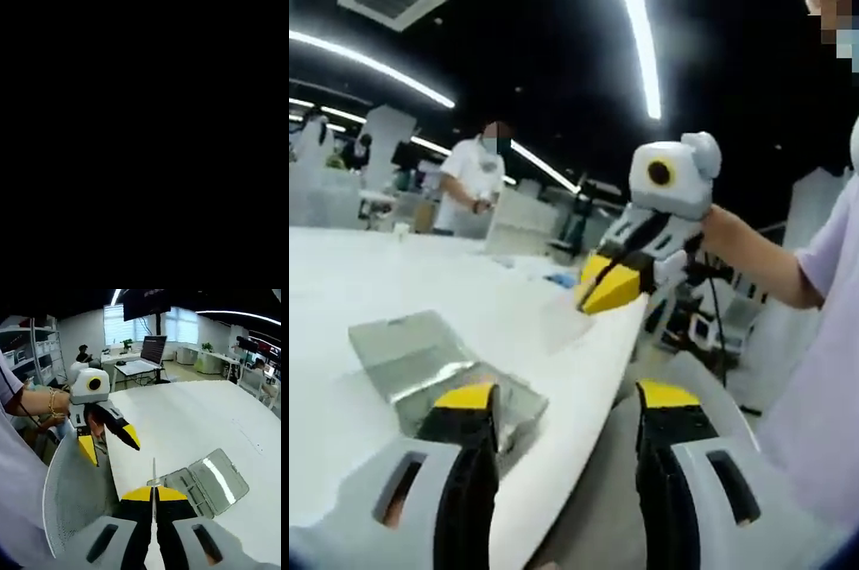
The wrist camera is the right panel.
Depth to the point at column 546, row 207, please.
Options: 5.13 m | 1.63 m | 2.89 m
1.63 m
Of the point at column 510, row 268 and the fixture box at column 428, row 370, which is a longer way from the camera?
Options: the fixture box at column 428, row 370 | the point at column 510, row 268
the point at column 510, row 268
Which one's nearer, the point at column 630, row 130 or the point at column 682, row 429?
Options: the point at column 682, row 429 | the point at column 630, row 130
the point at column 682, row 429
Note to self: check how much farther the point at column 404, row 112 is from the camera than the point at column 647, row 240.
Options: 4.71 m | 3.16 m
3.16 m
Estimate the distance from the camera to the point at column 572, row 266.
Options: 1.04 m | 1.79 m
1.79 m
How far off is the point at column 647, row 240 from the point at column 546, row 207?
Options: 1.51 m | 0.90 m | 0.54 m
1.51 m
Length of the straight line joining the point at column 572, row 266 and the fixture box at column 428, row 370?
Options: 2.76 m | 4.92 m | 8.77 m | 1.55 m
1.55 m
